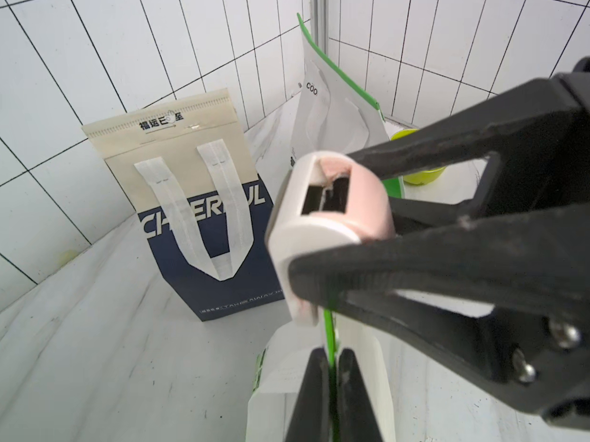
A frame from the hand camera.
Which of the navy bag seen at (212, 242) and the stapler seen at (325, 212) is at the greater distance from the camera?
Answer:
the navy bag
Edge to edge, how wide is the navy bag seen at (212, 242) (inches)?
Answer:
~4.9in
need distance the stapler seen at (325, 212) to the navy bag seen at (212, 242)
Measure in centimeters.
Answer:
~27.3cm
